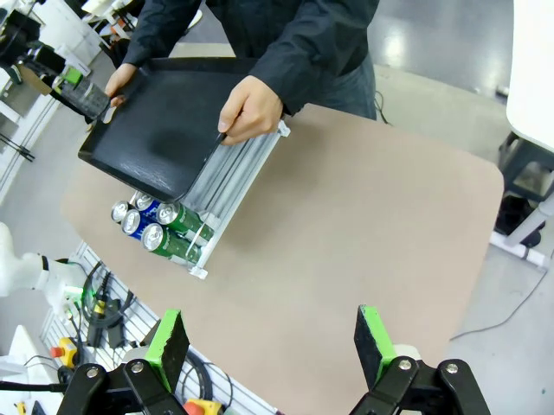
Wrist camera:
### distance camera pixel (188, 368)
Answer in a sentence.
From where the picture was taken, pixel (188, 368) is about 71.5 cm away.

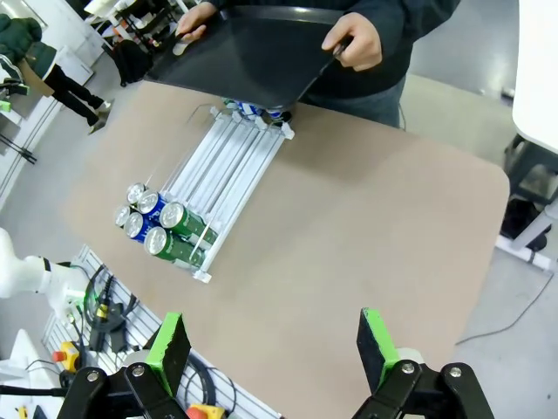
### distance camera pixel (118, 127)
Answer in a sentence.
From where the picture was taken, pixel (118, 127) is about 98.0 cm away.

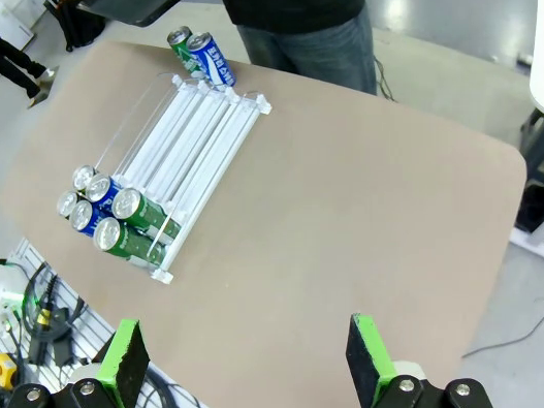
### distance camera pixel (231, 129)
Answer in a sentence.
From where the picture was taken, pixel (231, 129) is about 70.1 cm away.

